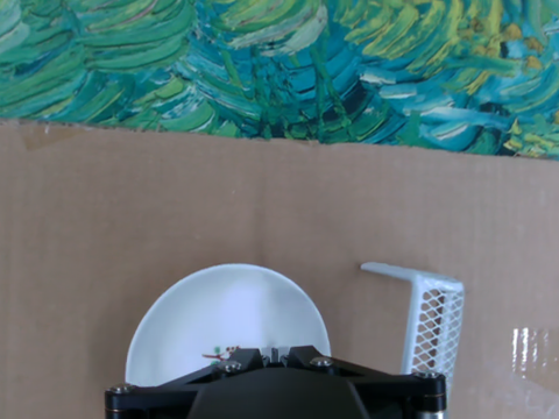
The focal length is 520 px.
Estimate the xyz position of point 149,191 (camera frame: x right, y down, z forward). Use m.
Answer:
(-0.067, -0.009, 0.271)

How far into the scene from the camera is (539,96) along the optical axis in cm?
33.8

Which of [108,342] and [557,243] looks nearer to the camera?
[108,342]

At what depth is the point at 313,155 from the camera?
295mm

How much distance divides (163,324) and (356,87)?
6.70 inches

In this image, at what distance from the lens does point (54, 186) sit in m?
0.260

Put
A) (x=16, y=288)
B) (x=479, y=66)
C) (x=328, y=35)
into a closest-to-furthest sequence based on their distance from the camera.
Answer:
(x=16, y=288) < (x=328, y=35) < (x=479, y=66)

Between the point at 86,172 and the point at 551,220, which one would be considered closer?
the point at 86,172

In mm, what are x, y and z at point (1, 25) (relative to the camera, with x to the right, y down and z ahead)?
(-135, -90, 259)

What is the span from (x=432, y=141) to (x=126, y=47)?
0.182 meters

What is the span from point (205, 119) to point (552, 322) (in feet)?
0.816

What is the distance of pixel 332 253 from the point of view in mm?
296

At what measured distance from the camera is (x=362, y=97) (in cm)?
30.7

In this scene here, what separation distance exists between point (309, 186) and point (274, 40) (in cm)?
8.4

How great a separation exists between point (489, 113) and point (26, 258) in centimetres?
27.6

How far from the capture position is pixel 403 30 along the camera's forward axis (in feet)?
1.031

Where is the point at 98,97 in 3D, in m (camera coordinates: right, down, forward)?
(-0.092, -0.057, 0.270)

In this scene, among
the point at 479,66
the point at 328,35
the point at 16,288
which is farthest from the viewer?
the point at 479,66

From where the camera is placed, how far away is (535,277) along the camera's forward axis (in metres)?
0.330

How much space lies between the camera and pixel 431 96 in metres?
0.319

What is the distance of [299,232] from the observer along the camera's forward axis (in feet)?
0.956

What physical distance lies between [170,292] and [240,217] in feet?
0.199

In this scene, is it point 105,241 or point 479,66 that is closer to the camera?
point 105,241
